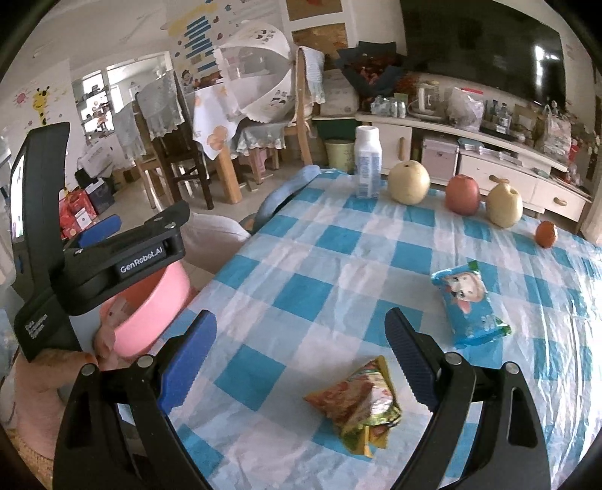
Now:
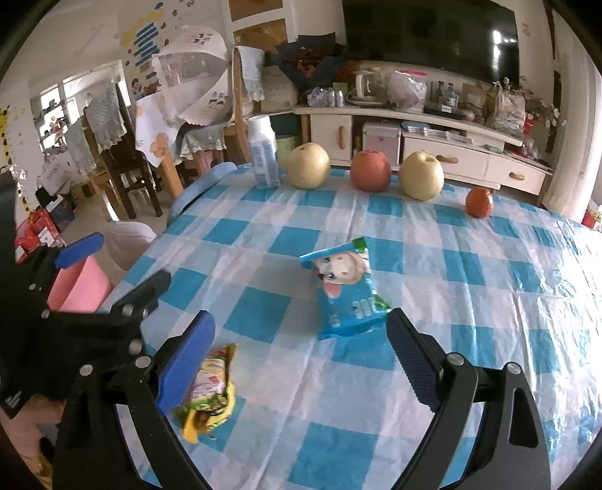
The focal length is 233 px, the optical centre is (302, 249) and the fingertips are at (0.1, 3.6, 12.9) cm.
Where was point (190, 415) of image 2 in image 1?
[366, 431]
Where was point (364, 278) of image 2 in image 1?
[485, 297]
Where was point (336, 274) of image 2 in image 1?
[465, 293]
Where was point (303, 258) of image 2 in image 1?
[434, 276]
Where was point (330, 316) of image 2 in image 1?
[466, 329]
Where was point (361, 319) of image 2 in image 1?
[487, 331]
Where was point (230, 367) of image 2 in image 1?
[390, 379]
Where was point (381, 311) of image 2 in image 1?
[500, 325]
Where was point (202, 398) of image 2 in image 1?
[380, 412]
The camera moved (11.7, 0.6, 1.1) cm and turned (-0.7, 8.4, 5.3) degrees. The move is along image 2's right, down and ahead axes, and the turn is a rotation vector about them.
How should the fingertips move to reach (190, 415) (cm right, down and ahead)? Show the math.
In image 1: (366, 431)
Lens distortion: too large to triangulate
Depth by eye: about 12.1 cm
Right of the camera: about -8.1 cm
Down from the camera: about 12.0 cm
From the fingertips = (right, down, depth) - fingertips = (-8.1, 12.0, 12.1) - (0.1, 3.6, 12.9) = (-8.2, 8.4, -0.8) cm
Would closing now pinch that exact spot? no
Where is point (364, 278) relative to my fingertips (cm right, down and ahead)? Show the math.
In image 1: (485, 297)
Lens distortion: too large to triangulate
Depth by eye: about 21.0 cm
Right of the camera: about 5.8 cm
Down from the camera: about 2.7 cm
From the fingertips = (right, down, depth) - fingertips = (5.8, 2.7, 21.0) - (0.1, 3.6, 12.9) = (5.7, -0.9, 8.1) cm
Would closing now pinch that exact spot? no
